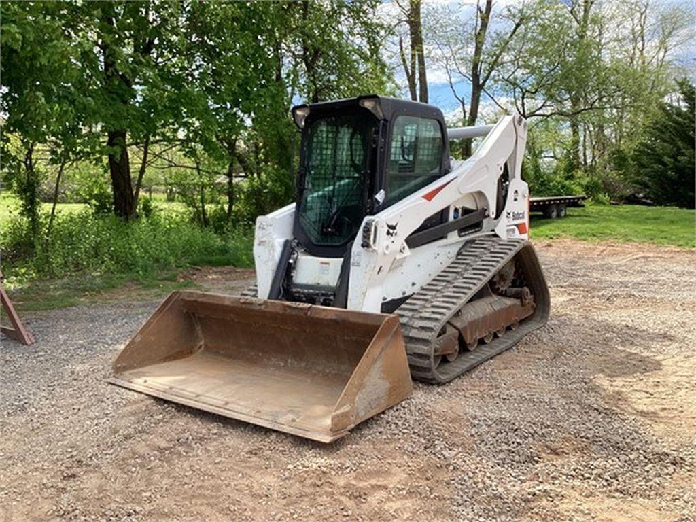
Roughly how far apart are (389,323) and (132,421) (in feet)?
5.57

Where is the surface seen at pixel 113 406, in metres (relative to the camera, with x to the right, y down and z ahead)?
(-1.54, 0.96, 4.17)

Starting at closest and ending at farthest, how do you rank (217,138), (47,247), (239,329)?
1. (239,329)
2. (47,247)
3. (217,138)

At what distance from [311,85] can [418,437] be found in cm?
1135

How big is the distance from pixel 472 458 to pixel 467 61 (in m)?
21.7

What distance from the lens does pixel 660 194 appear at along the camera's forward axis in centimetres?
2217

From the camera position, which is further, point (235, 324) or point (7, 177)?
point (7, 177)

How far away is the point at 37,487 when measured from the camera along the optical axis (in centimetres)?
314

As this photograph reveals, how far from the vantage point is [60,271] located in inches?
383

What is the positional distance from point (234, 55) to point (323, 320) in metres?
8.88

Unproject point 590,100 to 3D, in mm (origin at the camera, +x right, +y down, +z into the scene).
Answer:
(8592, -5700, 22422)

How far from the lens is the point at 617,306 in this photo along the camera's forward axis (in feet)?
24.3

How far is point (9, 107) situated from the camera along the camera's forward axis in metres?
7.18

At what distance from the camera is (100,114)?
9773 mm

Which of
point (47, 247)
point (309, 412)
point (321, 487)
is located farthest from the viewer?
point (47, 247)

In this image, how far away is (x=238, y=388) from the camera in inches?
168

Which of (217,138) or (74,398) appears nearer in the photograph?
(74,398)

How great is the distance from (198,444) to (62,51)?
187 inches

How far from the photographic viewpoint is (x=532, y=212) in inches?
714

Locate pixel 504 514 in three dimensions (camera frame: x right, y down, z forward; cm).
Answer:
(71, 114, 285)

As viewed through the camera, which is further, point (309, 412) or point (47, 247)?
point (47, 247)

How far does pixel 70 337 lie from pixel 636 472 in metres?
5.24

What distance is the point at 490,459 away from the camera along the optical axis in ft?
11.0
